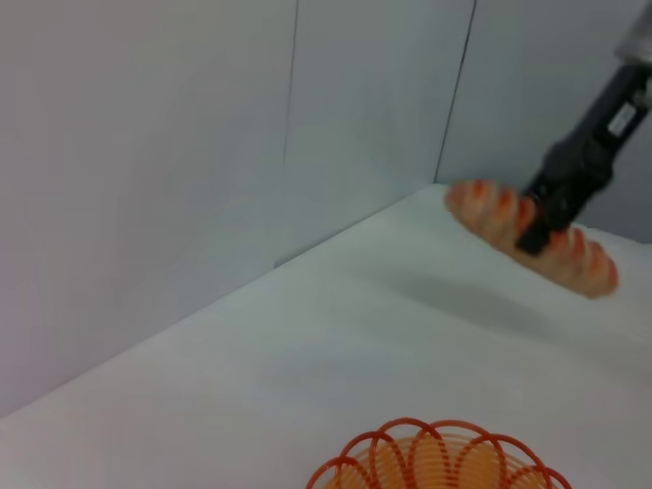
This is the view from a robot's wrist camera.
### Which one is deeper in the image, the grey panelled wall at (203,153) or the spot at (475,318)? Answer in a sentence.
The spot at (475,318) is further away.

### How far do you reckon the grey panelled wall at (203,153) is from the spot at (448,46), in mm? Roughly is fine. Tell me briefly.
Around 439mm.

### Along the viewing direction, how far away is the spot at (635,112), in mm? Roughly is fine. Tell me briefly.
Estimated at 453mm.

